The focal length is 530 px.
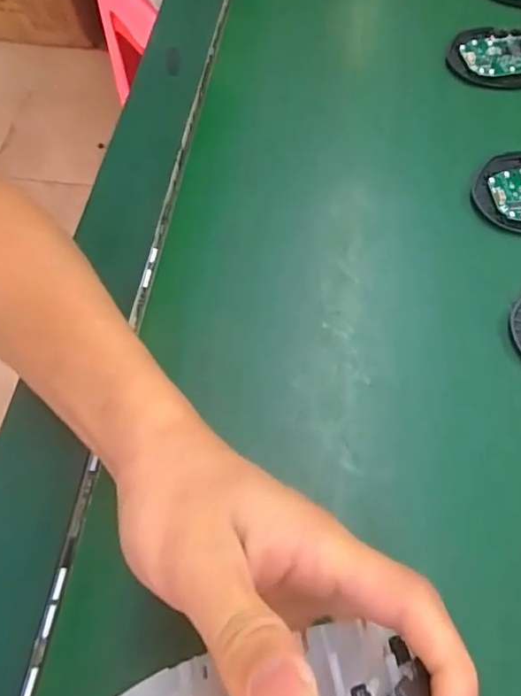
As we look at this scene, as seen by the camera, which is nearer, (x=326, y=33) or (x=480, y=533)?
(x=480, y=533)

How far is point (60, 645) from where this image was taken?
408 millimetres

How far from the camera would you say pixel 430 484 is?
0.282 m

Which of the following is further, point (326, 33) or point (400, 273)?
point (326, 33)

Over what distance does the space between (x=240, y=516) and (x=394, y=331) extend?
0.167 m

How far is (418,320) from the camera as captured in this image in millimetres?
316

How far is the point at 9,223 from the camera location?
28.8 centimetres

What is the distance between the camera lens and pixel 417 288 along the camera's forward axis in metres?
0.322

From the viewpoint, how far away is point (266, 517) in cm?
19.0

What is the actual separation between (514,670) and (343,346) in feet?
0.575

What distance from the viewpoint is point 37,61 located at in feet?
5.244

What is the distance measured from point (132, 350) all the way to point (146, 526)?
0.085 metres

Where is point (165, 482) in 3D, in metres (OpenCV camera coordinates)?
(-0.030, 0.045, 0.200)

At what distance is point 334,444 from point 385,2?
1.928 ft

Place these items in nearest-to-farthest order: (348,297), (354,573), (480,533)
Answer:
(354,573) < (480,533) < (348,297)

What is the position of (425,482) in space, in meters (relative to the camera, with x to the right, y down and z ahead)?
(0.091, 0.070, 0.283)

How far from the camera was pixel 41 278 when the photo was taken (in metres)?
0.272

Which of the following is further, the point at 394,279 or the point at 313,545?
the point at 394,279

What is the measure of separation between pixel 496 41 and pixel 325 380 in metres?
0.335

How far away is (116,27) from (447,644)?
1070 mm

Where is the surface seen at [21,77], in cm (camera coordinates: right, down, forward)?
(-69.6, -82.4, 164.0)

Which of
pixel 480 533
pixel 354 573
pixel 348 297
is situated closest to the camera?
pixel 354 573

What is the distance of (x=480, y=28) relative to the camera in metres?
0.408
